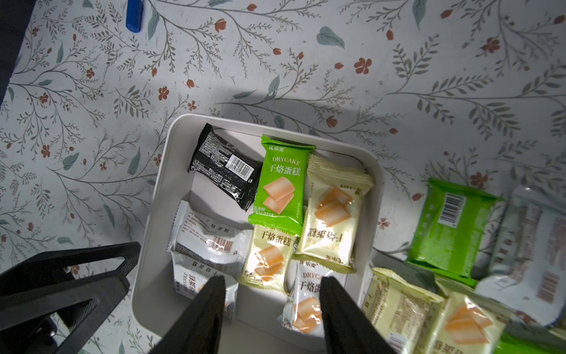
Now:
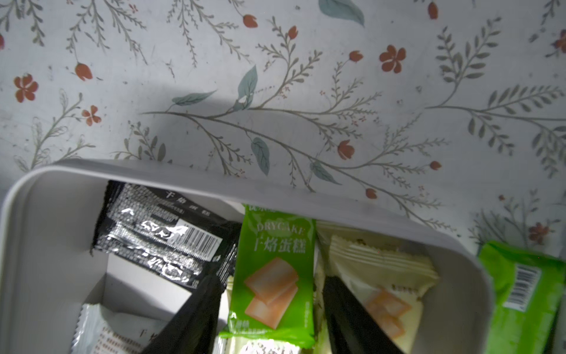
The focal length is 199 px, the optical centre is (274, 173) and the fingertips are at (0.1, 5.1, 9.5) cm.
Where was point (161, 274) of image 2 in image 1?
[220, 186]
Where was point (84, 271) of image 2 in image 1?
[184, 180]
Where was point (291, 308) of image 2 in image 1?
[289, 205]
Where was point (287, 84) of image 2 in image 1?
[296, 84]
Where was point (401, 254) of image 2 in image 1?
[351, 172]
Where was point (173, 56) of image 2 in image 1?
[235, 73]
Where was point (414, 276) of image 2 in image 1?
[358, 184]
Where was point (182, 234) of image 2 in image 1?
[233, 162]
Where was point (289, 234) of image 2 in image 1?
[291, 164]
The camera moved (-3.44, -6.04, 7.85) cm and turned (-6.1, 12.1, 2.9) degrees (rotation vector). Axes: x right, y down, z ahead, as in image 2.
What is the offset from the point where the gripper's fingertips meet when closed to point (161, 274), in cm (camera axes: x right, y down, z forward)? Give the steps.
In image 1: (220, 186)
Lens distortion: small
Corrected for the turn = (220, 186) rotated by (6.1, -12.1, -2.9) degrees = (172, 169)
Shift in y = 169 - 274 = -105 px
Pixels from centre = 169 - 173 = -4 px
Depth = (focal length * move down - pixels from centre * move ahead) / shift = (199 * (-6.04) - (-4) * 7.85) / (-105) = (-1201.96 - (-31.4)) / (-105) = -1170.56 / (-105) = 11.1 cm
Right of the camera: about -6.3 cm
Down from the camera: about 5.3 cm
From the fingertips = (right, down, depth) - fingertips = (-6.3, 5.3, 11.1) - (0.1, 5.1, 9.5) = (-6.4, 0.2, 1.6) cm
Between the fingers? no
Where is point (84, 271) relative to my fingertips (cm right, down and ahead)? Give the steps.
In image 1: (184, 180)
Lens distortion: small
Corrected for the turn = (184, 180) rotated by (6.1, -12.1, -2.9) degrees = (127, 165)
Shift in y = 165 - 271 = -106 px
Pixels from centre = 165 - 173 = -8 px
Depth = (focal length * move down - pixels from centre * move ahead) / shift = (199 * (-6.04) - (-8) * 7.85) / (-106) = (-1201.96 - (-62.8)) / (-106) = -1139.16 / (-106) = 10.7 cm
Right of the camera: about -10.2 cm
Down from the camera: about 5.0 cm
From the fingertips = (right, down, depth) - fingertips = (-10.2, 5.0, 10.7) - (0.1, 5.1, 9.5) = (-10.3, -0.1, 1.2) cm
Between the fingers? no
